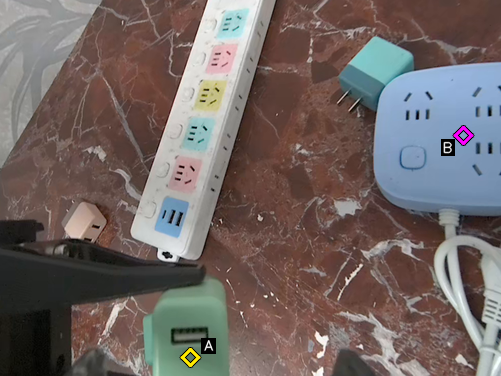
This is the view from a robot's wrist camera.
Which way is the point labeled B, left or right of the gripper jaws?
right

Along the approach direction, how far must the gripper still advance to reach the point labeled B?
6.1 inches

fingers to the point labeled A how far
0.9 inches

